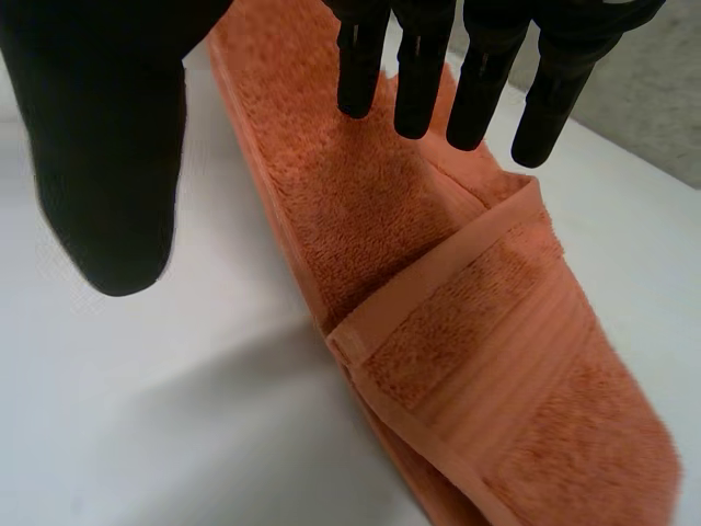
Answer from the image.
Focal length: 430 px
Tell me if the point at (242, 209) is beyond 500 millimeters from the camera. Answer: no
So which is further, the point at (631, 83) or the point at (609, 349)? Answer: the point at (631, 83)
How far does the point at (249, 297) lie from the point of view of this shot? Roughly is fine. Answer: 223 millimeters
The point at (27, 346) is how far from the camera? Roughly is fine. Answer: 187 millimeters
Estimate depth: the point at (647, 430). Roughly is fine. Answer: 214 millimeters
